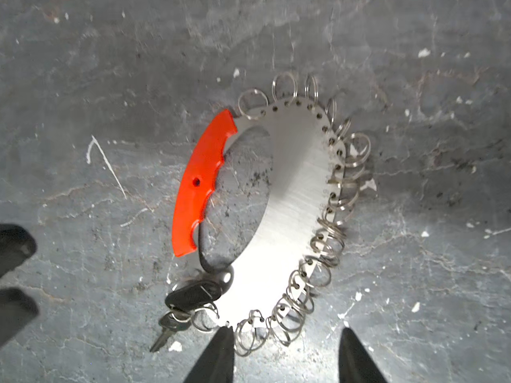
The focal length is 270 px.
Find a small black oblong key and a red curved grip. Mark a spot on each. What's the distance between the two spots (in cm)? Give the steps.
Small black oblong key: at (201, 292), depth: about 20.9 cm
Red curved grip: at (198, 181), depth: about 22.2 cm
Gap across the image: about 8.0 cm
Depth gap = 22.2 - 20.9 = 1.3 cm
Total distance = sqrt(gap across the image^2 + depth gap^2) = sqrt(8.0^2 + 1.3^2) = 8.1 cm
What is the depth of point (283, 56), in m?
0.211
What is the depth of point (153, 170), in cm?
23.9
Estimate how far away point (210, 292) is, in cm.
20.7
